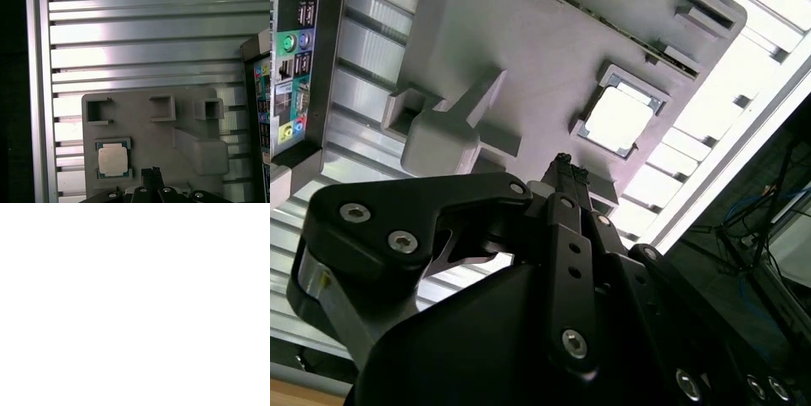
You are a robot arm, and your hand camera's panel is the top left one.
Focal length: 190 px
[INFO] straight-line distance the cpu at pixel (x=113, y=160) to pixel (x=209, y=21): 275 mm
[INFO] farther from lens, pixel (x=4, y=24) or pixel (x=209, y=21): pixel (x=4, y=24)
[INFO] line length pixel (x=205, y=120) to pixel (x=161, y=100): 77 mm
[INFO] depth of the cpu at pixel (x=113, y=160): 279 mm
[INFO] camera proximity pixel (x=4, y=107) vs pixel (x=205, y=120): pixel (x=205, y=120)
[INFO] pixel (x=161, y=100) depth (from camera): 297 mm
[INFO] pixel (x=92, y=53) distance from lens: 309 mm
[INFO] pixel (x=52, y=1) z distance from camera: 314 mm
